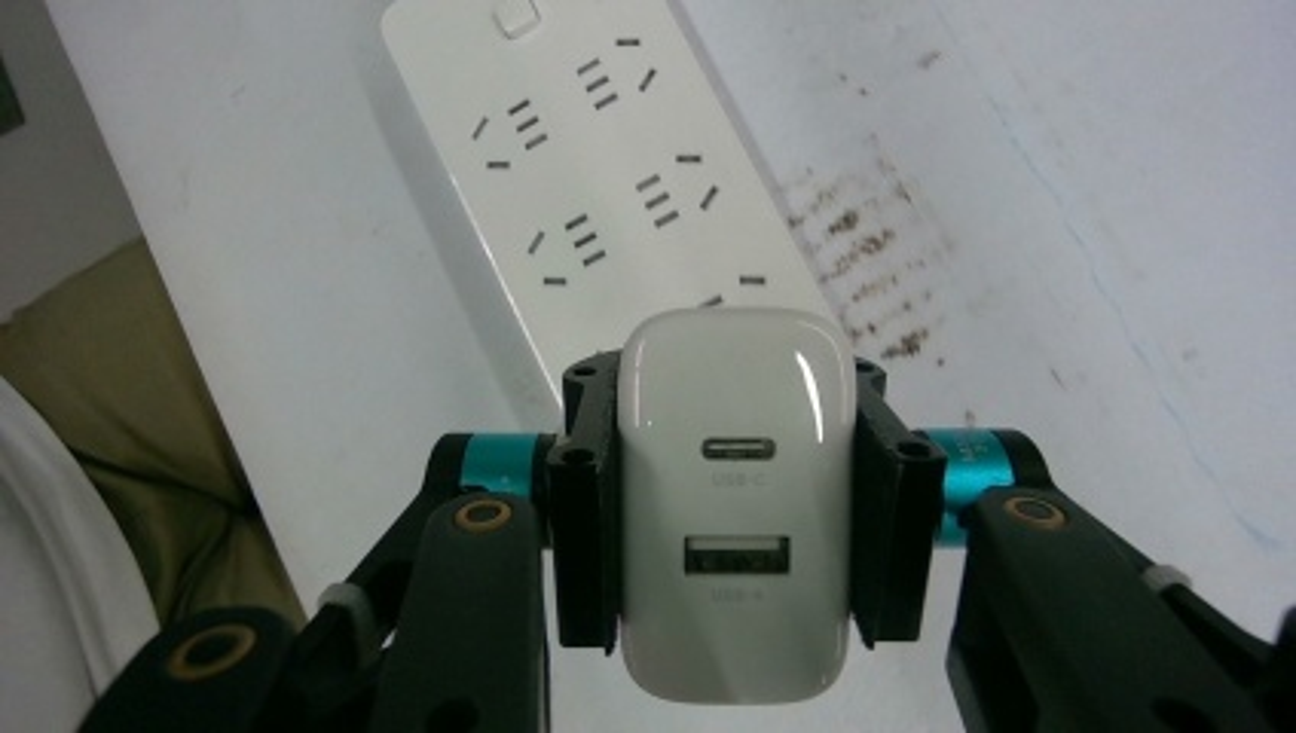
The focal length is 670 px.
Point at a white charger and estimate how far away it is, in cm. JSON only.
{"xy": [735, 386], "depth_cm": 8.6}
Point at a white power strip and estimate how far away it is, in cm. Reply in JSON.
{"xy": [628, 227], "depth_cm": 20.3}
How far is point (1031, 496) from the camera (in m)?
0.073
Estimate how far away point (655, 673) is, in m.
0.090
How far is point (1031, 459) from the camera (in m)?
0.084
